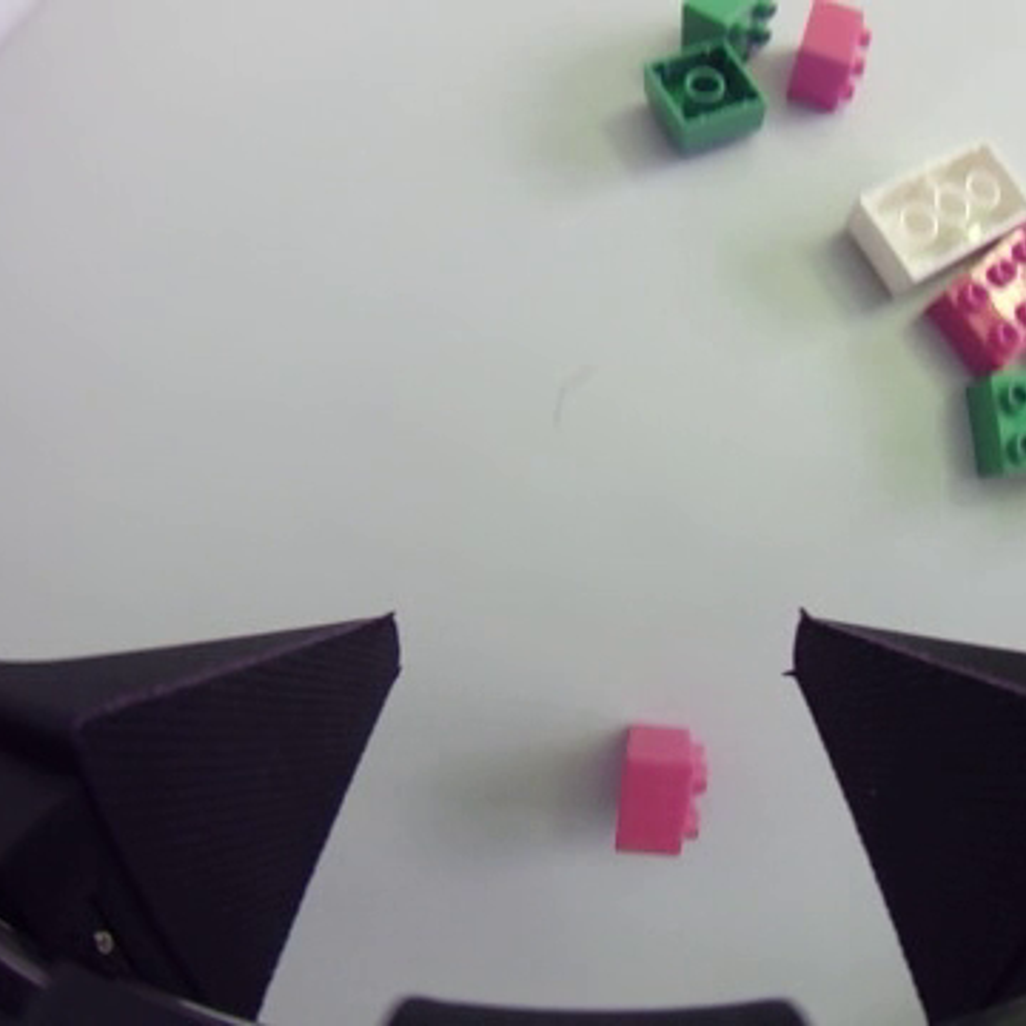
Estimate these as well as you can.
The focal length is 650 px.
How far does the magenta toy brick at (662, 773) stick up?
3 centimetres

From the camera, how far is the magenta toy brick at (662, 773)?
16 centimetres

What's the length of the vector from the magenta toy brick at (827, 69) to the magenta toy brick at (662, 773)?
23 centimetres

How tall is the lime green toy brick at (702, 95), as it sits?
2 centimetres

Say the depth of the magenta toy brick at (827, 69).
18 centimetres

